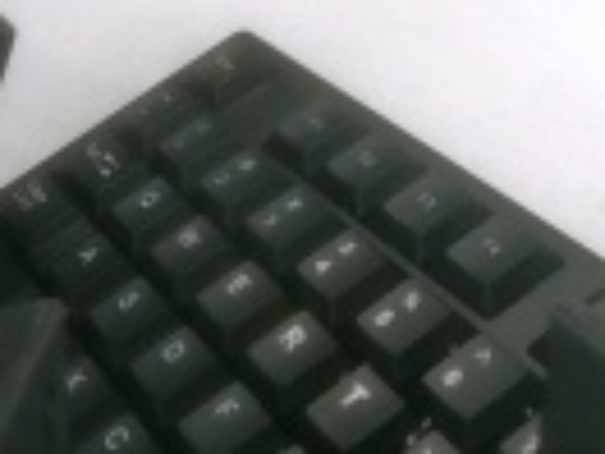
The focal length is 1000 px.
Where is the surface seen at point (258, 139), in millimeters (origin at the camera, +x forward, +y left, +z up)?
(235, 11, 20)

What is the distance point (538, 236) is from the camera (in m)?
0.194

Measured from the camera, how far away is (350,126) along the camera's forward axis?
22.5cm

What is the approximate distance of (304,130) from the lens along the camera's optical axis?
227 millimetres

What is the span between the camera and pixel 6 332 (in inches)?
3.61

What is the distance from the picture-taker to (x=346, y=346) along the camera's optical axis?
0.611ft

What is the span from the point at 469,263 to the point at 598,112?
0.076 meters

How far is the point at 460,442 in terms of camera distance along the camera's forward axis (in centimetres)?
16.7

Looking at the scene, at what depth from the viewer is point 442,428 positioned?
171 mm

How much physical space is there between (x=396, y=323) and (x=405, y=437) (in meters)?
0.023

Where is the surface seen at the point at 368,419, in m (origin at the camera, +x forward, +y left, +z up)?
(0.171, -0.011, -0.033)

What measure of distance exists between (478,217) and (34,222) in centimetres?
10.0

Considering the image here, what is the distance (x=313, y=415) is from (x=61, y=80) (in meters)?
0.166

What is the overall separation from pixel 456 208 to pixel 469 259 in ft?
0.047

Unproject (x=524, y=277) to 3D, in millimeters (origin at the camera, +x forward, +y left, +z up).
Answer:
(188, -40, -10)

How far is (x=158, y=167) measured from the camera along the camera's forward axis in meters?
0.236

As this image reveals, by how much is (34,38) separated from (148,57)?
1.82 inches

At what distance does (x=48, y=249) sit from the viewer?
8.74 inches
